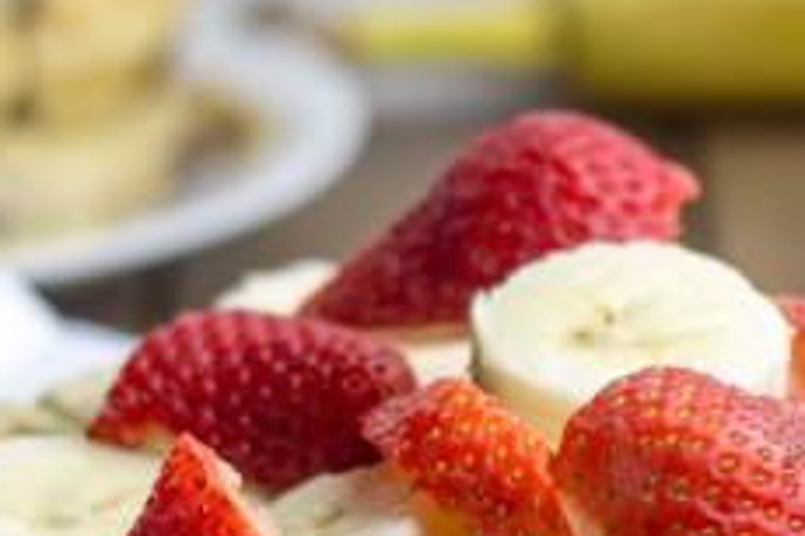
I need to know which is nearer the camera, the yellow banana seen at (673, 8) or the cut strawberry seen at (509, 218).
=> It's the cut strawberry.
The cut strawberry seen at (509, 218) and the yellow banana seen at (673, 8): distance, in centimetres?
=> I get 37.4 centimetres.
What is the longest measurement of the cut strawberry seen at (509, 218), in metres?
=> I'd put the cut strawberry seen at (509, 218) at 0.053 metres.
